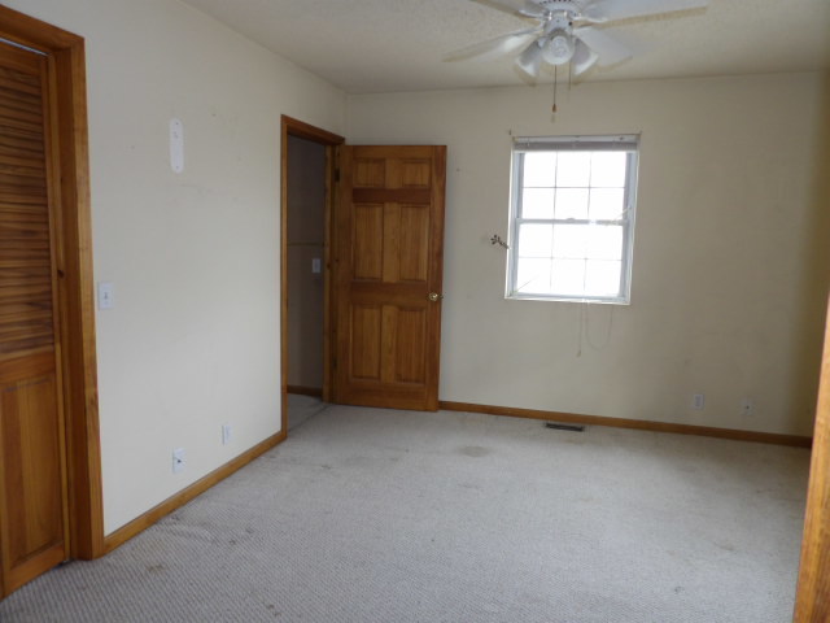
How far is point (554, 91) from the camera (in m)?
2.261
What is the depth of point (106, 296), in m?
2.382
